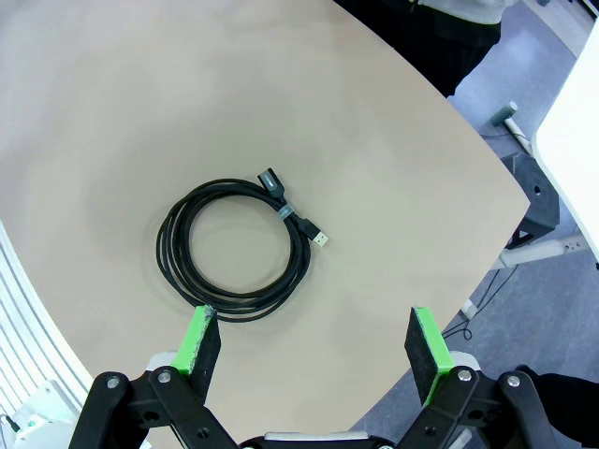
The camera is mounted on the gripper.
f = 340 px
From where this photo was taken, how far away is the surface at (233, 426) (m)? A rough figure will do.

0.32m

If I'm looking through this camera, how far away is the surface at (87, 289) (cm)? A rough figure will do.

33cm

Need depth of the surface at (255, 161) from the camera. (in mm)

389mm

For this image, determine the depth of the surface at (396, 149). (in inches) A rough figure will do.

16in

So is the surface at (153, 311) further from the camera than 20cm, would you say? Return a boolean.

True

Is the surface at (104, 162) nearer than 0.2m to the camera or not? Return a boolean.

False

